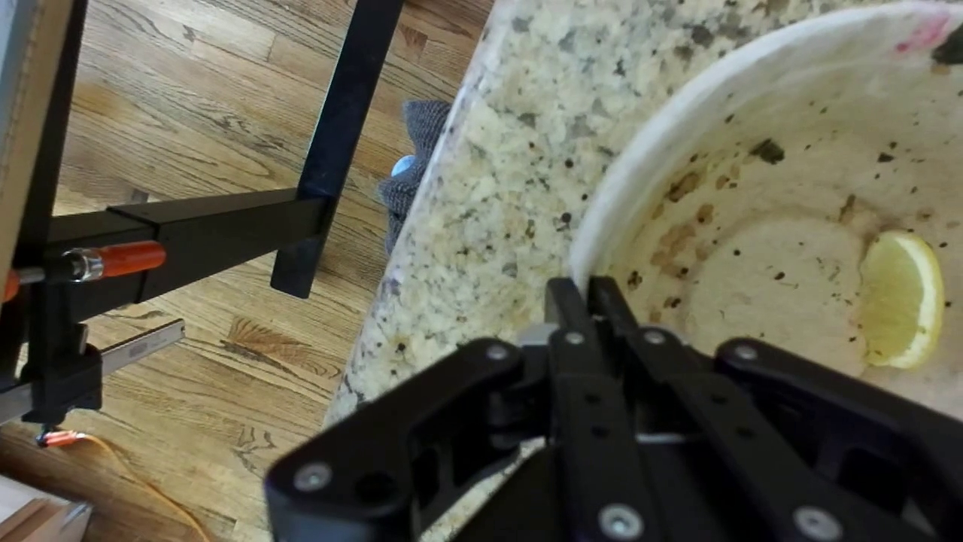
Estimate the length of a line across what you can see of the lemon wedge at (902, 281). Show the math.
Physical size: about 5.4 cm
Edge pixels: (898, 368), (905, 230)
Apparent size = sqrt((905 - 898)^2 + (368 - 230)^2) = 138 px
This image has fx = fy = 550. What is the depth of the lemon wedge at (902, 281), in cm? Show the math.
Depth = focal length * physical size / apparent size = 550 * 5.4 / 138 = 21.5 cm
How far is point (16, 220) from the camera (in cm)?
27.3
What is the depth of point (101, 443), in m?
1.29
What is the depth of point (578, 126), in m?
0.23
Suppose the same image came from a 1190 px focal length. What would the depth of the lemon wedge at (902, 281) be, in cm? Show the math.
Depth = focal length * physical size / apparent size = 1190 * 5.4 / 138 = 46.6 cm
